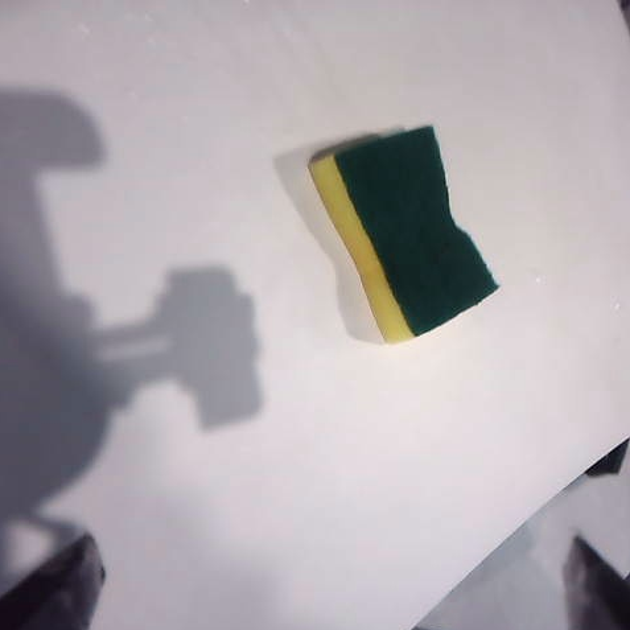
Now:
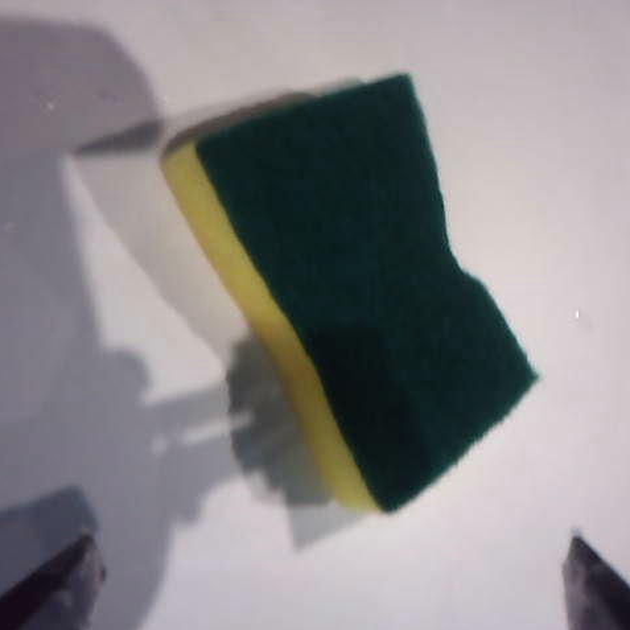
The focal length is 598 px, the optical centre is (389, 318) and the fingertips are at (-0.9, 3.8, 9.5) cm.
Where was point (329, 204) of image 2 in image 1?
[390, 188]
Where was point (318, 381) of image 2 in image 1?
[382, 270]
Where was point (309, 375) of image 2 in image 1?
[377, 271]
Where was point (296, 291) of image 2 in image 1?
[374, 226]
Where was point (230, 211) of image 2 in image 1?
[348, 187]
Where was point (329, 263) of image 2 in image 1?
[389, 216]
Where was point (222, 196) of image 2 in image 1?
[342, 180]
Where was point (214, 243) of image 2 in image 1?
[333, 205]
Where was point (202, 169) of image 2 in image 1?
[334, 167]
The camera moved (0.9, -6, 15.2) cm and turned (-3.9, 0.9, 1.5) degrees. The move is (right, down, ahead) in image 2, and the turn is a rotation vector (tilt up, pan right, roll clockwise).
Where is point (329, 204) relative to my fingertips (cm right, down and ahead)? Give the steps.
Match in image 1: (390, 188)
Lens distortion: small
Corrected for the turn = (390, 188) rotated by (3.9, -0.9, -1.5) degrees = (377, 145)
Parallax in y = 145 - 204 = -59 px
Pixels from centre = 145 - 318 = -173 px
Depth = (focal length * move down - pixels from centre * move ahead) / parallax = (598 * (-6) - (-173) * 15.2) / (-59) = (-3588 - (-2629.6)) / (-59) = -958.4 / (-59) = 16.2 cm
Right of the camera = (x - centre x) * depth / focal length = (329 - 389) * 16.2 / 598 = -1.6 cm
Down from the camera = (y - centre y) * depth / focal length = (204 - 318) * 16.2 / 598 = -3.1 cm
Offset = (right, down, depth) - fingertips = (-1.6, -3.1, 16.2) - (-0.9, 3.8, 9.5) = (-0.7, -6.9, 6.7) cm
Would closing now pinch that exact spot? no
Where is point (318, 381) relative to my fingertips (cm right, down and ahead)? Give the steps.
Match in image 1: (382, 270)
Lens distortion: small
Corrected for the turn = (382, 270) rotated by (3.9, -0.9, -1.5) degrees = (371, 229)
Parallax in y = 229 - 381 = -152 px
Pixels from centre = 229 - 318 = -89 px
Depth = (focal length * move down - pixels from centre * move ahead) / parallax = (598 * (-6) - (-89) * 15.2) / (-152) = (-3588 - (-1352.8)) / (-152) = -2235.2 / (-152) = 14.7 cm
Right of the camera = (x - centre x) * depth / focal length = (318 - 389) * 14.7 / 598 = -1.7 cm
Down from the camera = (y - centre y) * depth / focal length = (381 - 318) * 14.7 / 598 = 1.5 cm
Offset = (right, down, depth) - fingertips = (-1.7, 1.5, 14.7) - (-0.9, 3.8, 9.5) = (-0.8, -2.3, 5.2) cm
Would closing now pinch that exact spot? no
